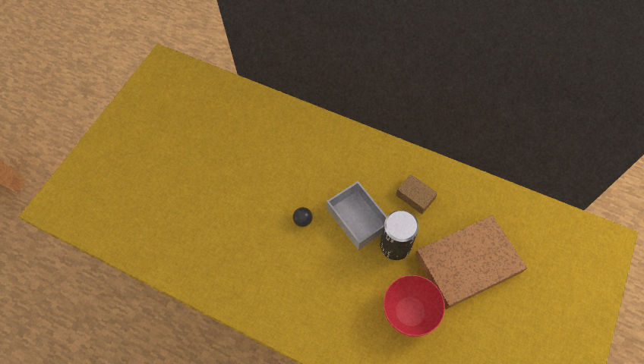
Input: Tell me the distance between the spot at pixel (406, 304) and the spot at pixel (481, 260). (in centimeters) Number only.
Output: 17.7
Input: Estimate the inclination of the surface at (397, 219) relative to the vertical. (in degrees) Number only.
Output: 90
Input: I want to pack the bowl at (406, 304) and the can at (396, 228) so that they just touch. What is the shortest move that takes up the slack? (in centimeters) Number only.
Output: 5.0
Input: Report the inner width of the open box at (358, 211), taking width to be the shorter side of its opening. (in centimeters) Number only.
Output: 7.6
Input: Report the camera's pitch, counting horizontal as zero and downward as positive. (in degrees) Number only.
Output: 64
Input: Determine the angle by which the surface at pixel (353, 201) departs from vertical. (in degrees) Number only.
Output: 90
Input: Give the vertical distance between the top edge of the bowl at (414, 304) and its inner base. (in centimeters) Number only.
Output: 5.9
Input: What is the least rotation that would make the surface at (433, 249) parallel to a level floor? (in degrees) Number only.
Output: 0
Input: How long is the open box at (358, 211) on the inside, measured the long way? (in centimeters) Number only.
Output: 10.9
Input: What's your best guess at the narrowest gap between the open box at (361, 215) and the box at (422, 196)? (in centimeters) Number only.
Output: 6.1
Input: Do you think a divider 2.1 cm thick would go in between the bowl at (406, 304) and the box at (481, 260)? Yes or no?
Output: No.
